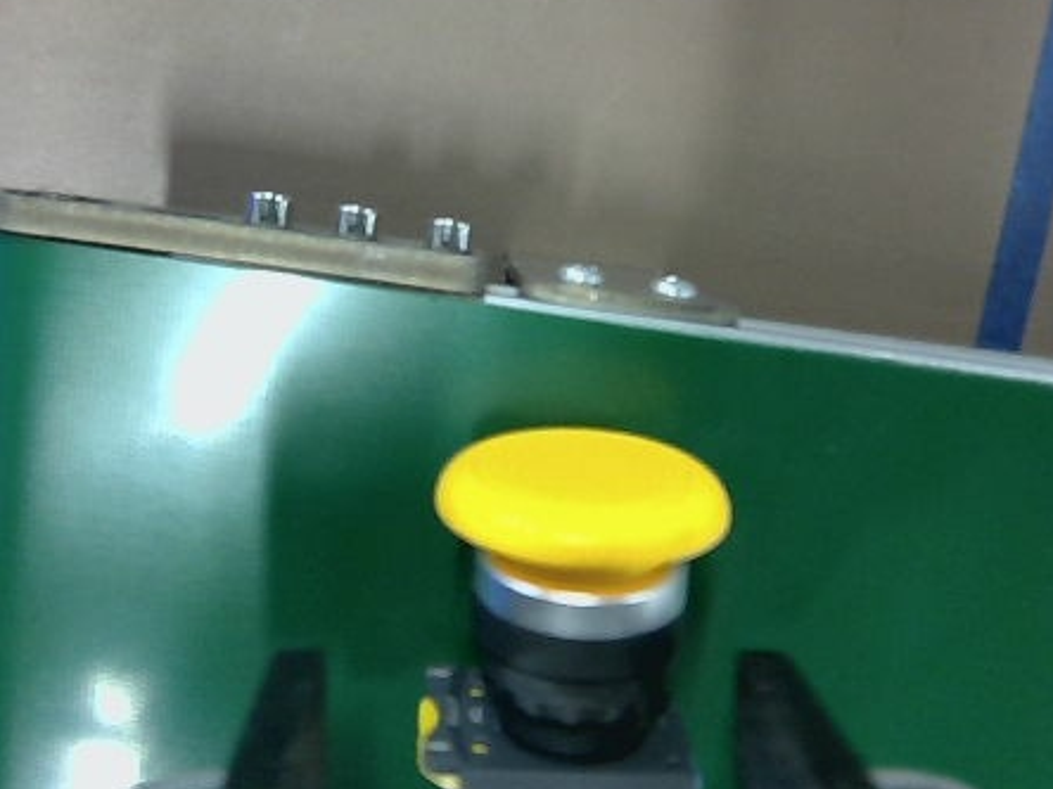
Q: What length does the yellow button at (577,508) have, in cm? Round it. Just the number.
A: 5
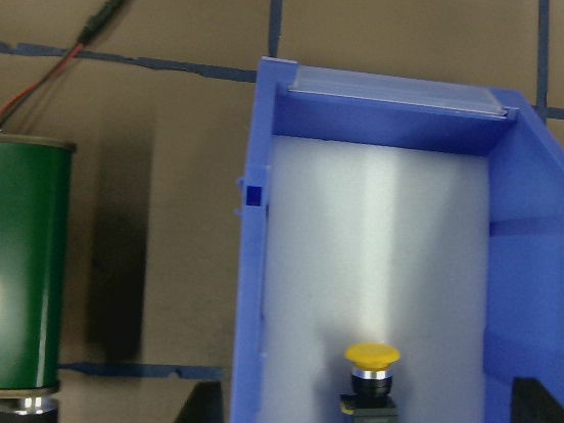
Q: What length does the yellow-capped button have, in cm? Round it. Just the number.
A: 4
